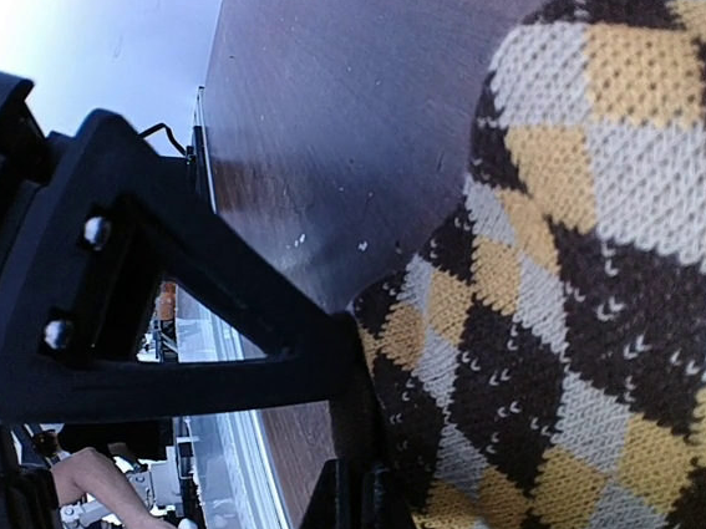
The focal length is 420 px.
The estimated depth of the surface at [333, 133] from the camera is 0.141 m.
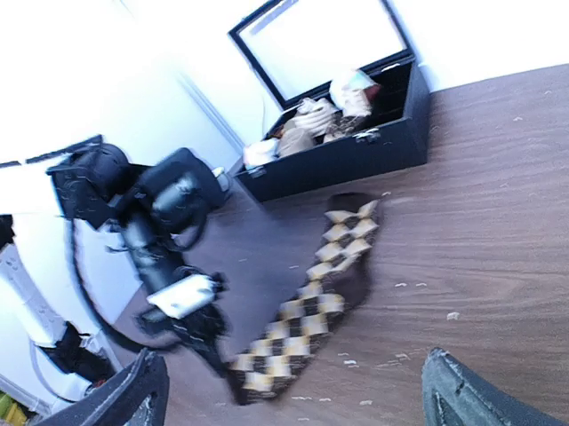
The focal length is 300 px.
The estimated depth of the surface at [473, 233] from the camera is 0.258 m.
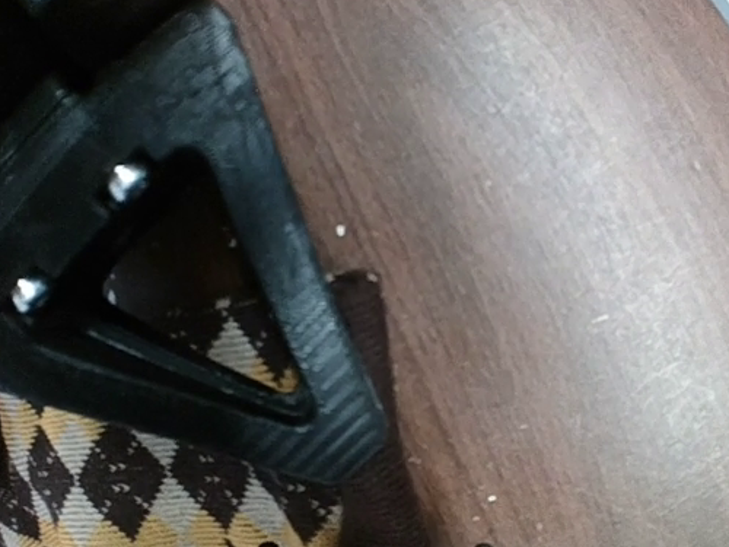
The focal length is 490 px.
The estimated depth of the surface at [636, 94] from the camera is 0.102 m.
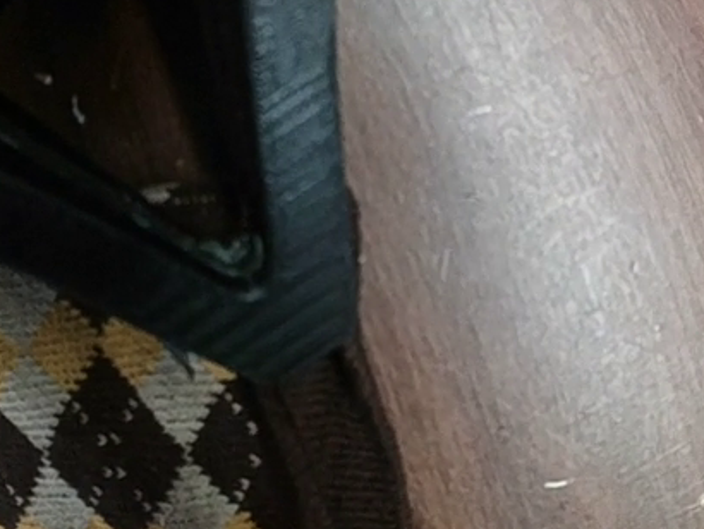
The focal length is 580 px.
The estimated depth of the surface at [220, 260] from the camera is 0.065 m.
